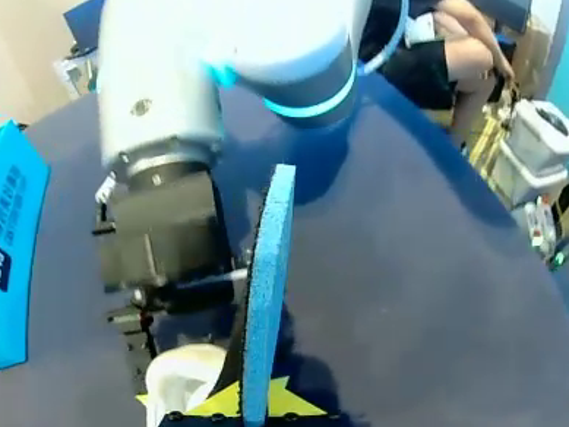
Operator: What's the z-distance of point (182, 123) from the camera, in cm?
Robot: roughly 18.4 centimetres
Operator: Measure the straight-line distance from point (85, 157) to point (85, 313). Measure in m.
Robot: roughly 0.309 metres
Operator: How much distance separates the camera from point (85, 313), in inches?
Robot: roughly 11.1 inches
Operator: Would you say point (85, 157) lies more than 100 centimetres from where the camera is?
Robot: nope
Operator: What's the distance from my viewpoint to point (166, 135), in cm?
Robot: roughly 18.0 centimetres
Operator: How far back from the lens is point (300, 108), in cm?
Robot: roughly 27.0 centimetres
